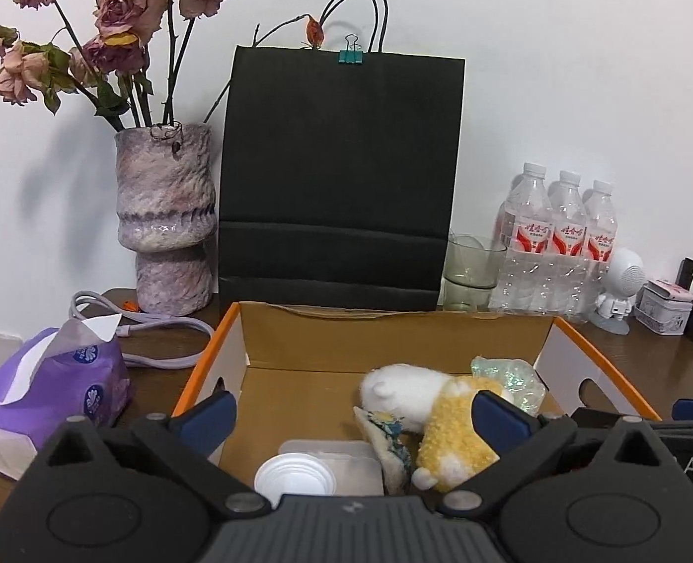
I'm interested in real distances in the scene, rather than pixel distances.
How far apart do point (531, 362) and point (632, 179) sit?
39.3 cm

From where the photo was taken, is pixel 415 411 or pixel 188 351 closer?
pixel 415 411

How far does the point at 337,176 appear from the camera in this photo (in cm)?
38.1

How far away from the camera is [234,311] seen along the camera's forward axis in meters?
0.315

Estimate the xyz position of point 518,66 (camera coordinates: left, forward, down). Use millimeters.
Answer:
(-239, 421, -309)

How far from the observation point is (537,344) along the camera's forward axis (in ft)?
1.174

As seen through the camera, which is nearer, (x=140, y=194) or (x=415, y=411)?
(x=415, y=411)

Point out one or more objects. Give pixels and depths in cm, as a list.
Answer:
- black paper bag (343, 178): 38.2 cm
- white round lid (293, 481): 16.5 cm
- purple tissue pack (54, 391): 18.7 cm
- white-and-yellow plush toy (437, 416): 23.3 cm
- iridescent bag (511, 382): 27.1 cm
- orange-rimmed cardboard box (198, 367): 23.0 cm

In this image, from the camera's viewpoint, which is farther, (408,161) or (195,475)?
(408,161)

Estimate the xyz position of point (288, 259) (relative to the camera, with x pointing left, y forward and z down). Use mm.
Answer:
(64, 407, -25)

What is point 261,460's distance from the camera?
0.806ft

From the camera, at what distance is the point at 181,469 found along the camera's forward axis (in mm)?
65

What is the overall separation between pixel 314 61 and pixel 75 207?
1.512 ft

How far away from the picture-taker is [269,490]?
16.0 cm

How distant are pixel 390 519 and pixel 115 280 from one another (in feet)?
2.061

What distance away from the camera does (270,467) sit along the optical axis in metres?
0.174

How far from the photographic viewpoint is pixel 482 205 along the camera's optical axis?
1.639 ft

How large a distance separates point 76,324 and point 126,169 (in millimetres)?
229
